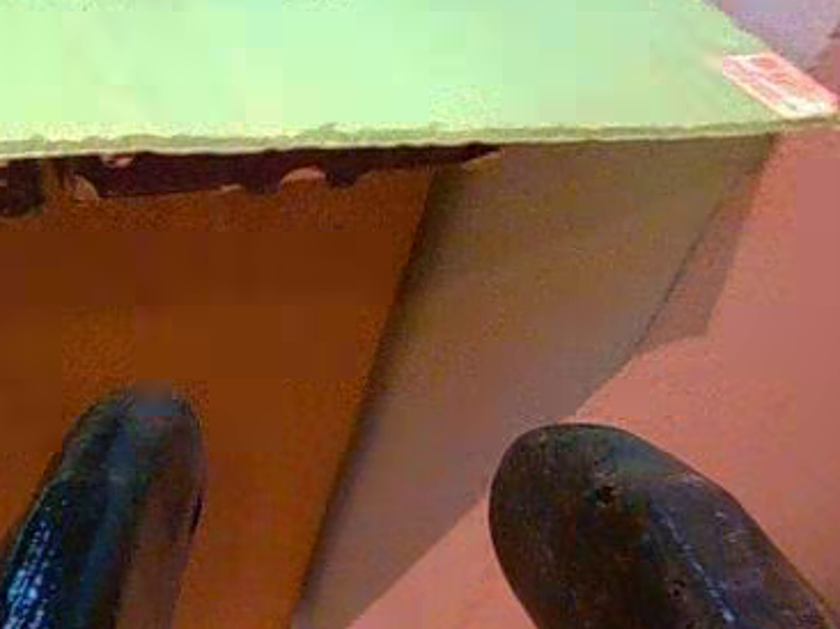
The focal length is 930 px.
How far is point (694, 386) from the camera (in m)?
0.369
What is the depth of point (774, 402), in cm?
39.9
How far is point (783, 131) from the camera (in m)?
0.246
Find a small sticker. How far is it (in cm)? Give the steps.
Location: (779, 83)
Endpoints: (735, 55), (824, 115)
Size in pixels = sqrt((824 - 735)**2 + (115 - 55)**2) = 107 px
Physical size ~ 3.0 cm
Distance from the camera = focal length * physical size / size in pixels = 930 * 3.0 / 107 = 26.1 cm
